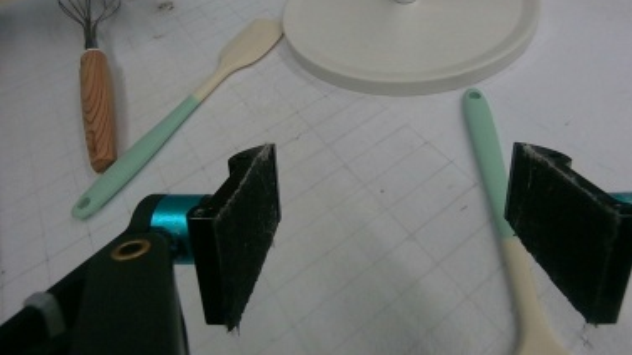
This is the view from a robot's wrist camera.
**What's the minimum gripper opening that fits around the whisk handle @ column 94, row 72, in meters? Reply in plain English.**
A grasp on the whisk handle @ column 94, row 72 requires a jaw opening of about 0.02 meters.

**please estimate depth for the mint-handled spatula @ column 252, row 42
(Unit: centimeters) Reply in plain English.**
The estimated depth of the mint-handled spatula @ column 252, row 42 from the camera is 30 centimeters.

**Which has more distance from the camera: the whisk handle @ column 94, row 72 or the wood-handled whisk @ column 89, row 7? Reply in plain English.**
Out of the wood-handled whisk @ column 89, row 7 and the whisk handle @ column 94, row 72, the one further from the camera is the wood-handled whisk.

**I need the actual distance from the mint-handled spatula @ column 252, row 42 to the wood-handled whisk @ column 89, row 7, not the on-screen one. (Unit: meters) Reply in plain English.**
The actual distance between the mint-handled spatula @ column 252, row 42 and the wood-handled whisk @ column 89, row 7 is close to 0.22 meters.

